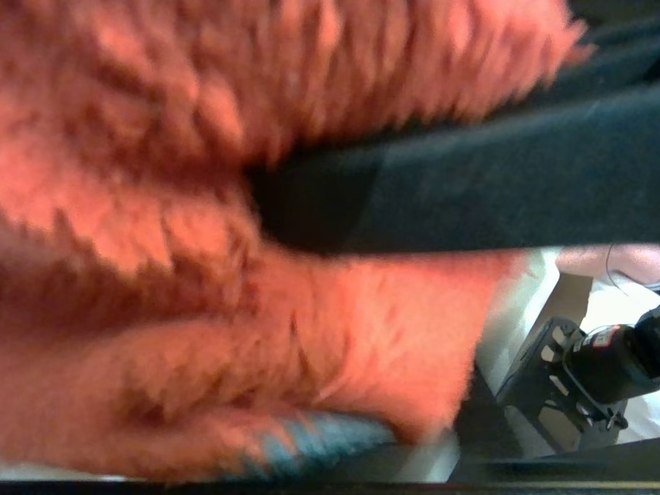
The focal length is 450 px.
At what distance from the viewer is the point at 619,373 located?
501 millimetres

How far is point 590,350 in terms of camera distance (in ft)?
1.743

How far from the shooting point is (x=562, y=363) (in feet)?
1.810

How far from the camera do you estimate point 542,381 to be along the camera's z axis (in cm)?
53.9

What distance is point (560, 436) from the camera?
510 millimetres

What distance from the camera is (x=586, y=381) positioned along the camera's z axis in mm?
532

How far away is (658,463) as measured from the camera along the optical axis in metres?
0.275

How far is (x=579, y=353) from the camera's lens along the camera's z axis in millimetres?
543
